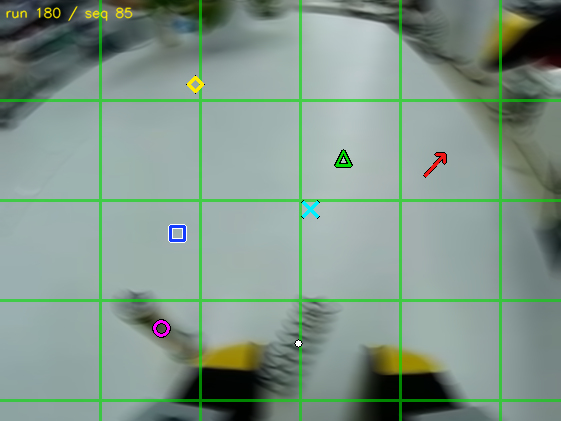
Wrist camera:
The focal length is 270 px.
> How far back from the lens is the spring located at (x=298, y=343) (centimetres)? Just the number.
12.3
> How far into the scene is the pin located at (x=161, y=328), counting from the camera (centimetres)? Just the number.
9.1
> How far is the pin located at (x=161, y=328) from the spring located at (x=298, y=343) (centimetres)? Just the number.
6.8
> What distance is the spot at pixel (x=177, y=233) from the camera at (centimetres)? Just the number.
17.4
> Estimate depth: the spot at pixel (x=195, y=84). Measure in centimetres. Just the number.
37.2
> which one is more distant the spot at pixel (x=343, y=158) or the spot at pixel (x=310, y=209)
spot at pixel (x=343, y=158)
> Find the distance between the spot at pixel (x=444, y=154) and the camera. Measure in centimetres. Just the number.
23.5
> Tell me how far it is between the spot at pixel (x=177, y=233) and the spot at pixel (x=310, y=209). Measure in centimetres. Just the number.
9.3
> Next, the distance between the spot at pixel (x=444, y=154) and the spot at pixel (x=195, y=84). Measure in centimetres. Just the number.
36.1
